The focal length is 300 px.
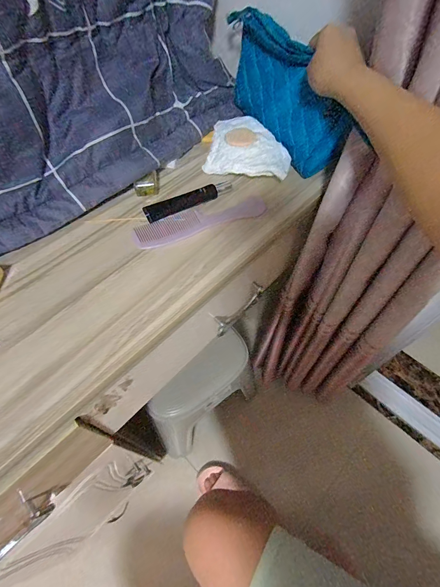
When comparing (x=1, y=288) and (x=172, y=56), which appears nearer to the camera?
(x=1, y=288)

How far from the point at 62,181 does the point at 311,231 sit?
0.388 metres

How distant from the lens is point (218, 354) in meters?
0.707

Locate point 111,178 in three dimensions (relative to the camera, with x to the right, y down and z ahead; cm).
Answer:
(-16.7, -17.7, 46.6)

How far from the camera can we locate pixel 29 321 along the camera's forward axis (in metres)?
0.350

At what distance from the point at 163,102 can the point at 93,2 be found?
154 millimetres

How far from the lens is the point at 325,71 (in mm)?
377

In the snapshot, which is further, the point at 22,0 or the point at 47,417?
the point at 22,0

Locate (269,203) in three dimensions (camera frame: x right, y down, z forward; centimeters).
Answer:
(8.2, -14.7, 49.7)

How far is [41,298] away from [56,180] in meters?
0.176

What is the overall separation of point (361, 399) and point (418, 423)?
0.567ft

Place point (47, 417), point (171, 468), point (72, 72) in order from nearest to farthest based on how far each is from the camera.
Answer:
point (47, 417) → point (72, 72) → point (171, 468)

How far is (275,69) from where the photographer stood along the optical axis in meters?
0.483

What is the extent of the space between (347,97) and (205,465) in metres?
0.936

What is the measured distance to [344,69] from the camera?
1.172 ft

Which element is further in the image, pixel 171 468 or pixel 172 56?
pixel 171 468

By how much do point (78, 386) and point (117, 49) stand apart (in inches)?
18.85

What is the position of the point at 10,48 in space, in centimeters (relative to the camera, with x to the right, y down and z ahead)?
(-23.1, -27.0, 33.3)

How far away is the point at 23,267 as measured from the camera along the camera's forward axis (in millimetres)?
407

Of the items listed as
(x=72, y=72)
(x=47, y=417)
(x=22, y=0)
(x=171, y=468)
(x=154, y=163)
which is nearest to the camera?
(x=47, y=417)

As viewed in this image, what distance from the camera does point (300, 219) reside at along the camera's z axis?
0.489 metres

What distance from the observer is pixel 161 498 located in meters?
0.925

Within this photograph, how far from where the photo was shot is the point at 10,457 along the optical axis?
0.909 feet
